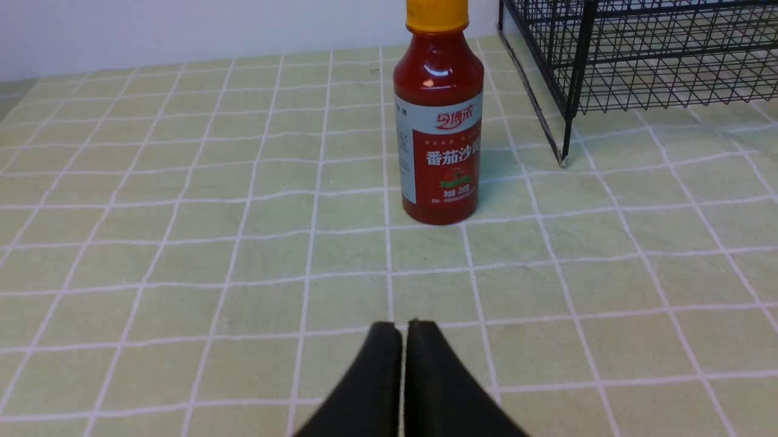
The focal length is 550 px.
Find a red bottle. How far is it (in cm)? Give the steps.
Position in the image: (439, 70)
Opposite edges: (397, 112), (481, 112)
Apparent span = 481 - 397 = 84 px
Actual span: about 4.8 cm
Depth = focal length * actual span / apparent span = 550 * 4.8 / 84 = 31.4 cm
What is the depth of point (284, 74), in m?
0.521
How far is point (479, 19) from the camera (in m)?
0.552
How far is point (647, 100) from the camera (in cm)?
44.5
